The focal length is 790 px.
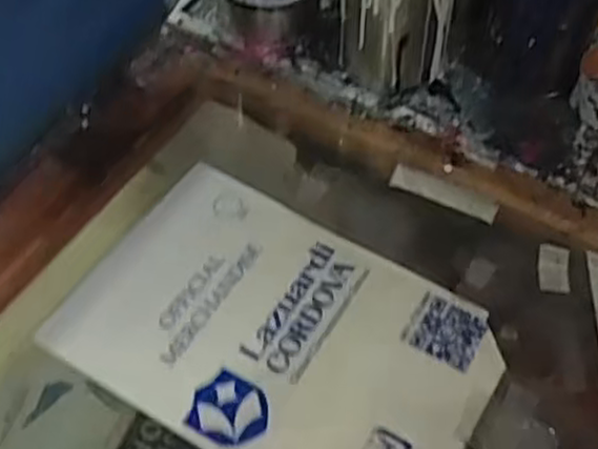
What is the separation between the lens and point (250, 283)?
2.103ft

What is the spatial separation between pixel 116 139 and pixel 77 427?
57.4 cm

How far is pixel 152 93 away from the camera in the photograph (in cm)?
75.8

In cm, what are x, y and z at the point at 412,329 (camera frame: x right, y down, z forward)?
(9.0, 8.2, 61.6)

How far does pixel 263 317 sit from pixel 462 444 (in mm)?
179

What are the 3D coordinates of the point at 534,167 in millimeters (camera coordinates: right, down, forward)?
(216, -52, 707)

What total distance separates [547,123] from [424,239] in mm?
181

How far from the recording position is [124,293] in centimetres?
62.9

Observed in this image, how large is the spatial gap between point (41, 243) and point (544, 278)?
40.1 centimetres

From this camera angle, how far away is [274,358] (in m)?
0.60

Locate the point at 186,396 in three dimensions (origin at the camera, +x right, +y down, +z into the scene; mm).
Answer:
(-81, 126, 588)

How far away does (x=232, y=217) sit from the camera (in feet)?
2.20

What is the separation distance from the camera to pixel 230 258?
65.3 cm

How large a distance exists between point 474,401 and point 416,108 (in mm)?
294

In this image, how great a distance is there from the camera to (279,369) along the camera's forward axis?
59.9cm

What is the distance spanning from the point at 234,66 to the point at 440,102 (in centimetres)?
20.4

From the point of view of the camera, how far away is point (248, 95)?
777 millimetres

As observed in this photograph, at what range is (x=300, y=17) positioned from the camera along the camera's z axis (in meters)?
0.78
